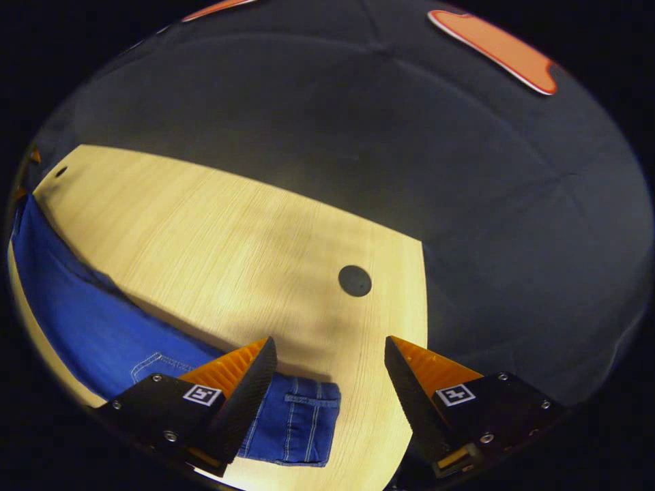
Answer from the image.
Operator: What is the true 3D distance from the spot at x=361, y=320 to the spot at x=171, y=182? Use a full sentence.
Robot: Measured in 3D, the distance from the spot at x=361, y=320 to the spot at x=171, y=182 is 17.1 inches.
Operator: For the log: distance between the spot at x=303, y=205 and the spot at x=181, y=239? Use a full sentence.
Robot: The Euclidean distance from the spot at x=303, y=205 to the spot at x=181, y=239 measures 8.5 inches.
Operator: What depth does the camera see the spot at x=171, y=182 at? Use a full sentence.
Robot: The spot at x=171, y=182 is at a depth of 12.8 inches.
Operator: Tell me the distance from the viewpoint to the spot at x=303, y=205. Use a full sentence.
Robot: The distance from the camera to the spot at x=303, y=205 is 15.1 inches.
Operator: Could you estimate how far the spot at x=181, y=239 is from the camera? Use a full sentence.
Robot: Seen from the camera, the spot at x=181, y=239 lies at a depth of 10.5 inches.
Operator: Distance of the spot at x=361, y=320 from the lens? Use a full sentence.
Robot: In this image, the depth of the spot at x=361, y=320 is roughly 11.3 inches.
